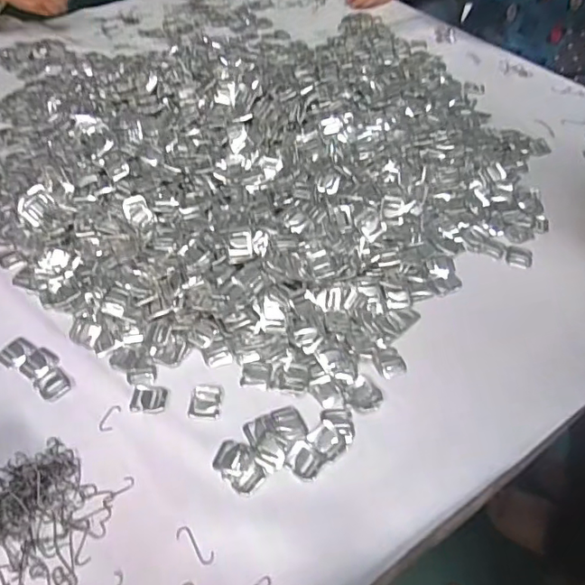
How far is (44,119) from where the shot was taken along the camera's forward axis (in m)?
0.82

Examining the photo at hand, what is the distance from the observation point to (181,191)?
2.260 ft

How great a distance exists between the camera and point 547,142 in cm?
84.7

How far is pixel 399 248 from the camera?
0.64m

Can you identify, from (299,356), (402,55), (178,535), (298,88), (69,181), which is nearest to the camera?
(178,535)

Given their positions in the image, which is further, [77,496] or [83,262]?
[83,262]

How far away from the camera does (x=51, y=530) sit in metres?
0.45

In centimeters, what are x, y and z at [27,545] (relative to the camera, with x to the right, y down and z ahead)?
(-22.5, 21.5, 43.5)

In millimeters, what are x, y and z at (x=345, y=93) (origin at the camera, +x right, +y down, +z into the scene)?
(86, -325, 856)

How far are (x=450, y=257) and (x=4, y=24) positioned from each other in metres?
1.21

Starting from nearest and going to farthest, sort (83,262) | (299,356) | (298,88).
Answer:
(299,356)
(83,262)
(298,88)

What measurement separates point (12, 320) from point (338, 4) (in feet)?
3.25

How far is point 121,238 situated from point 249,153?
0.21 meters

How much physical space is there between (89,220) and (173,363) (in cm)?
24.1

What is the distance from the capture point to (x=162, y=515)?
1.495 ft

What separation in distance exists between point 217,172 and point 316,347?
0.29m

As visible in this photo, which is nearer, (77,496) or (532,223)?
(77,496)

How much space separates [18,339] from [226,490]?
0.959 ft

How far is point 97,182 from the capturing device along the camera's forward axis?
2.280 ft

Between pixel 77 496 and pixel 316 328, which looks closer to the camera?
pixel 77 496

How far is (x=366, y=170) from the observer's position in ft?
2.30

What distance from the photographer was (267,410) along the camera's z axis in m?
0.53

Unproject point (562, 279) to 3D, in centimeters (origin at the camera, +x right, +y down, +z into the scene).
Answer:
(33.3, -1.7, 66.8)
